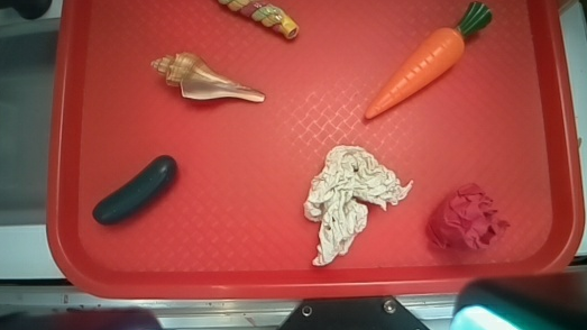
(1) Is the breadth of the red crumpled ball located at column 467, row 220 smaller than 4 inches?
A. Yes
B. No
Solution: A.
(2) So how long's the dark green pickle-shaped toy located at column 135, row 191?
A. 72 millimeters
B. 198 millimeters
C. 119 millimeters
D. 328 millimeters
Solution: A.
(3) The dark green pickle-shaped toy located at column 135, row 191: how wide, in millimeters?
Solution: 21 millimeters
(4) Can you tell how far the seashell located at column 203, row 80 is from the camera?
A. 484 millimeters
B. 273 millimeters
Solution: B.
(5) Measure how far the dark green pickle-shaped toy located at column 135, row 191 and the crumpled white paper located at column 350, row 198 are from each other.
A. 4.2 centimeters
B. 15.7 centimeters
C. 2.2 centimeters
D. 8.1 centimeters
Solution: B.
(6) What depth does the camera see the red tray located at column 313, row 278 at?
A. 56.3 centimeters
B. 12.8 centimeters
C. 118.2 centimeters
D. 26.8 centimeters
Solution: D.
